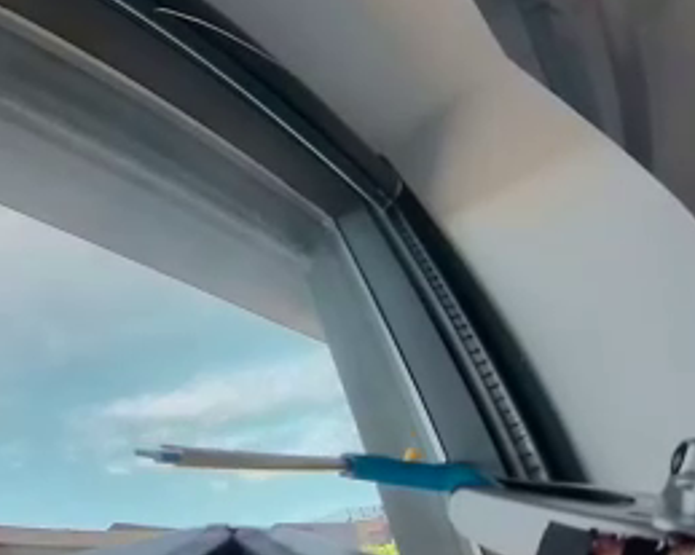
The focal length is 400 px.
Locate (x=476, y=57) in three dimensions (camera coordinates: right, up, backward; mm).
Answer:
(209, 336, -615)

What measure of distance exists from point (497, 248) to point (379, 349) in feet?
0.663

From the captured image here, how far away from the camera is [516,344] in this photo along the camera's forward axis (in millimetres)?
475

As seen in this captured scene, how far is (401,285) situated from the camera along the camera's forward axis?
529 millimetres

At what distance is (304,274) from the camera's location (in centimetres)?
60.0

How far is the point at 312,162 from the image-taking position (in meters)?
0.527

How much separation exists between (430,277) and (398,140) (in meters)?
0.279

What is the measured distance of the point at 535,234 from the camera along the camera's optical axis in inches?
20.45

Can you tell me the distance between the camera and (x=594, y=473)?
38.0 centimetres

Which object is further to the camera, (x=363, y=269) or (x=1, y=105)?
(x=363, y=269)

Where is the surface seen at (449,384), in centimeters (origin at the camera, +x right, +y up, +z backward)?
(11.4, -11.4, -44.3)

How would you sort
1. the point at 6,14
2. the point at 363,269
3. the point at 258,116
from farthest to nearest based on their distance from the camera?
1. the point at 363,269
2. the point at 258,116
3. the point at 6,14

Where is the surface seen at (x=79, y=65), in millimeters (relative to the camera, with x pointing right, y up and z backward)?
(-262, 235, -342)

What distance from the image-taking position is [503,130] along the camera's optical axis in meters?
0.600

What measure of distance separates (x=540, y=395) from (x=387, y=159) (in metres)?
0.436

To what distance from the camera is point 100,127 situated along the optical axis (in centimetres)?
37.9

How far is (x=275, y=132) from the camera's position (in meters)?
0.469

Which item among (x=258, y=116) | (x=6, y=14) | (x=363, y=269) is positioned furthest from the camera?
(x=363, y=269)

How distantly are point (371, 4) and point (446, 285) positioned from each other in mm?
373

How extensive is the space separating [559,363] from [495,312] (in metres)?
0.096

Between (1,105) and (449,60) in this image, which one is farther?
(449,60)

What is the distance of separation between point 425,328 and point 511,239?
167 mm
